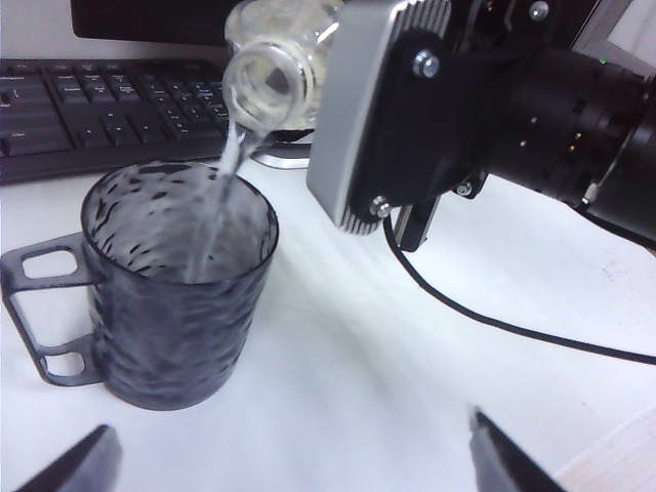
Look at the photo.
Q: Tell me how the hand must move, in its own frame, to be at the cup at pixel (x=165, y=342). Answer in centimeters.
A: It's 5.5 centimeters to the left, 3.6 centimeters down and 7.0 centimeters forward in the gripper's frame.
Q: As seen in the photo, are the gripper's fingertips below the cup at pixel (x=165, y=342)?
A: Yes.
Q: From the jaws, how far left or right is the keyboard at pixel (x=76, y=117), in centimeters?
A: Just about 17.4 centimeters to the left.
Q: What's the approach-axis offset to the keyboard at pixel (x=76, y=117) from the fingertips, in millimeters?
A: It's 262 millimeters.
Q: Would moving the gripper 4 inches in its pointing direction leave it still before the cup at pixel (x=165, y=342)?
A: no
